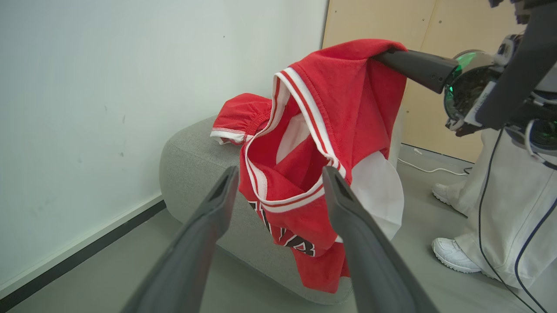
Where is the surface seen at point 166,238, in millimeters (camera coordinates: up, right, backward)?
(-220, -347, -631)

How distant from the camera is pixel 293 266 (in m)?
0.416

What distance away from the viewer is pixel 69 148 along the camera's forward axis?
445mm

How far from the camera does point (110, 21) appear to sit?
43.2cm

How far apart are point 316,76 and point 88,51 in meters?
0.519

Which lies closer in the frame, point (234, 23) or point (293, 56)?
point (234, 23)

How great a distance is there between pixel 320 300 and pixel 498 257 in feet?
1.828

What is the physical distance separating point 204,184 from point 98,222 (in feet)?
1.184

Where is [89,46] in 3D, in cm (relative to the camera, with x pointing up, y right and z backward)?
(25.7, -40.5, -41.7)

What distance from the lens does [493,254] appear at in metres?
0.574

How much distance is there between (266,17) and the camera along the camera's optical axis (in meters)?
0.860

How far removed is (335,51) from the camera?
212 mm

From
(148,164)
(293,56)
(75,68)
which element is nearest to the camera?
(75,68)

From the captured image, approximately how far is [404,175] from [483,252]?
57.2cm

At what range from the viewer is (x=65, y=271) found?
0.505 metres

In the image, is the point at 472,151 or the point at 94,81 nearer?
the point at 94,81

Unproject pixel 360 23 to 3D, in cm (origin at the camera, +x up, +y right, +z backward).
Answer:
(88.1, 49.5, -125.5)

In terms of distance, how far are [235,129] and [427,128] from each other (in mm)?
1394

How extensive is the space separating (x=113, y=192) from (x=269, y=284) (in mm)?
497

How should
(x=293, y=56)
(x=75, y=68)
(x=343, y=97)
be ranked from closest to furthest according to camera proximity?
(x=343, y=97) < (x=75, y=68) < (x=293, y=56)

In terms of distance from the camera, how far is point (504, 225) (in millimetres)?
540

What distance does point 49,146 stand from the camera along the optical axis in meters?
0.412

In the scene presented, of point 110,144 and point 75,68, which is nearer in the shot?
point 75,68
